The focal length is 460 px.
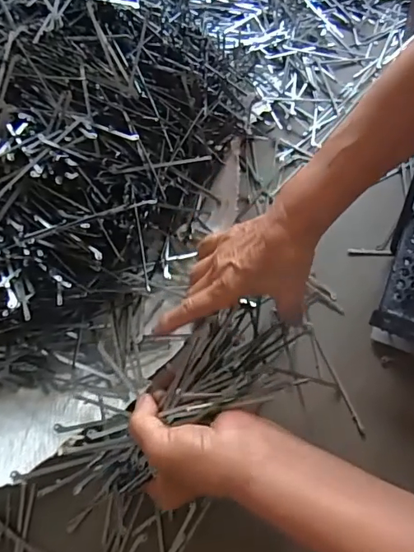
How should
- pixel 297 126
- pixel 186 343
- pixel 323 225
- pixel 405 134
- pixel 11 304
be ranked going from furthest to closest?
1. pixel 297 126
2. pixel 186 343
3. pixel 11 304
4. pixel 323 225
5. pixel 405 134

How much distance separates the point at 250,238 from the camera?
0.401m

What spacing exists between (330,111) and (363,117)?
28.6 centimetres

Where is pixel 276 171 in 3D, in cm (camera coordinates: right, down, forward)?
(9.1, -13.5, 56.3)

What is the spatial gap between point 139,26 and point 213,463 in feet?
1.411

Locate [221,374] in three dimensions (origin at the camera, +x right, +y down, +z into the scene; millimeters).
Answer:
(18, 80, 435)

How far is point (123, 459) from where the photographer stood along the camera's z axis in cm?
42.7

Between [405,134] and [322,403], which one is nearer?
[405,134]

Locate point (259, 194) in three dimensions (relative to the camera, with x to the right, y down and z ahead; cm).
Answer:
(6.8, -10.4, 55.9)

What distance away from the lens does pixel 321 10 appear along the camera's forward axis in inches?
24.67

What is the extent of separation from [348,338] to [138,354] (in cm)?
21.7

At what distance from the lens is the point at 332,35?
61.5 centimetres

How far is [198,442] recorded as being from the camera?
38.9 centimetres

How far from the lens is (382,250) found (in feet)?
1.662

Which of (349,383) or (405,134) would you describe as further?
(349,383)

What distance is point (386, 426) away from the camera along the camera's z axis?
451 millimetres

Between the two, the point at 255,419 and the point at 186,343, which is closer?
the point at 255,419

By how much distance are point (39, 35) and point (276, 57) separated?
32.8 cm

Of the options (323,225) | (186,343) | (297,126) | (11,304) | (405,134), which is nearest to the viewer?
(405,134)

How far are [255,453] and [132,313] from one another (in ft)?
0.698

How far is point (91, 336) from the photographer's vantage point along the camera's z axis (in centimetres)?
53.6

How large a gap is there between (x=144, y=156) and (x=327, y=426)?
316 mm

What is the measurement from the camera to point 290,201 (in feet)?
1.218
